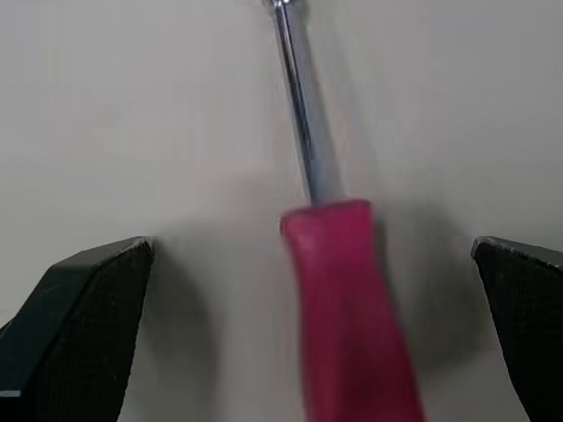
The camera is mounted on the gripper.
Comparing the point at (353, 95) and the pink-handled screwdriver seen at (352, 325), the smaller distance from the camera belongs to the pink-handled screwdriver seen at (352, 325).
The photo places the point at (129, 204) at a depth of four inches.
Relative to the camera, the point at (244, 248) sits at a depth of four inches.
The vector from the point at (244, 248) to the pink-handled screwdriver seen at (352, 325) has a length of one inch.
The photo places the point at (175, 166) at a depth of four inches.
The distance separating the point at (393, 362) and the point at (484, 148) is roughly two inches.
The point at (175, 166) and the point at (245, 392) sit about two inches from each other.
